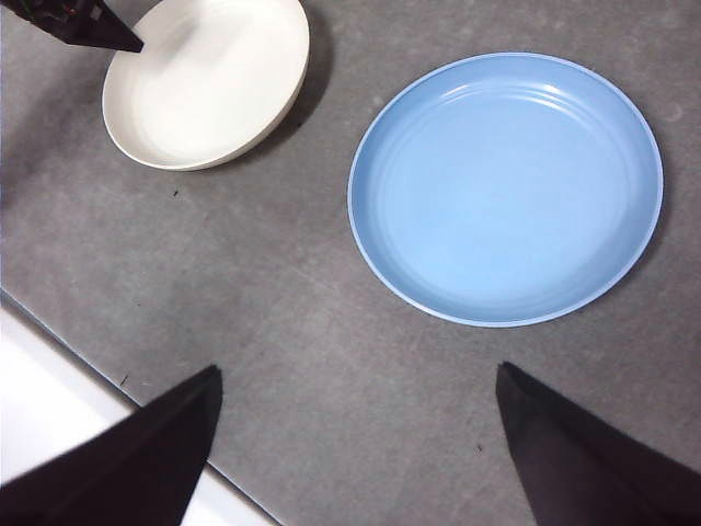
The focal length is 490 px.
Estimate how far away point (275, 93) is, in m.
0.419
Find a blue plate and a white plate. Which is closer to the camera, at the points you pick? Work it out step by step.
Blue plate: pixel (504, 186), depth ≈ 34.7 cm
White plate: pixel (209, 82), depth ≈ 44.3 cm
Depths: 34.7 < 44.3
Answer: blue plate
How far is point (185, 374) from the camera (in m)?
0.368
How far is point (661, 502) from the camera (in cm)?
6.7
